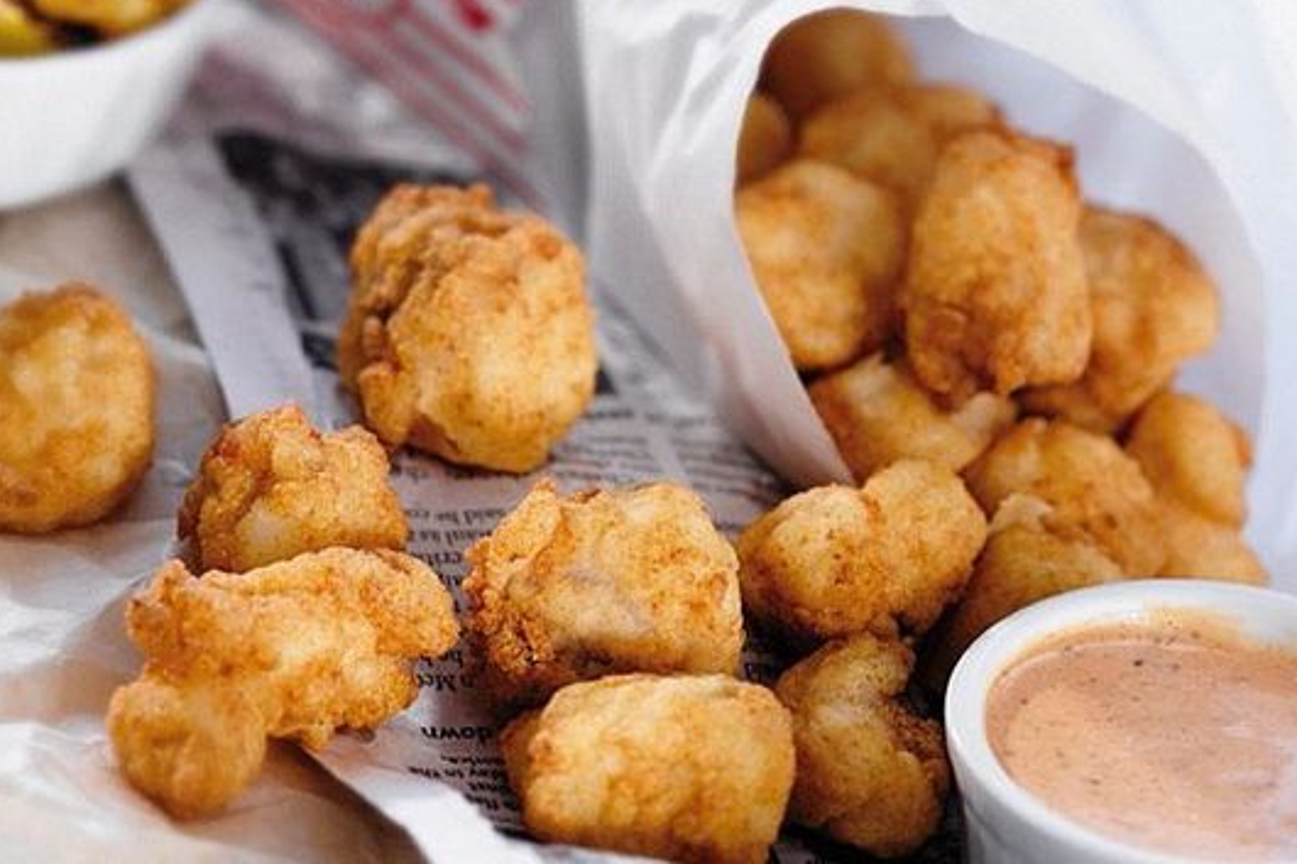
[request] please estimate depth for the creamy dipping sauce located at (x=1207, y=740)
Options: 80.1 cm | 144.2 cm | 44.5 cm | 24.7 cm
[reply] 44.5 cm
[request] Camera distance of the fried food piece located at (x=267, y=664)?
Options: 23.4 cm | 82.9 cm | 156.0 cm | 44.1 cm
[reply] 44.1 cm
[request] How much extra depth does the spot at (x=287, y=160) have over the spot at (x=500, y=664)?
Options: 17.0 cm | 9.7 cm | 5.5 cm | 3.1 cm
[reply] 17.0 cm
[request] please estimate depth for the spot at (x=576, y=625)
Options: 25.1 cm | 13.7 cm | 46.0 cm
[reply] 46.0 cm
[request] distance from camera to the spot at (x=980, y=221)?
Options: 107.7 cm | 24.5 cm | 11.7 cm | 51.4 cm
[reply] 51.4 cm
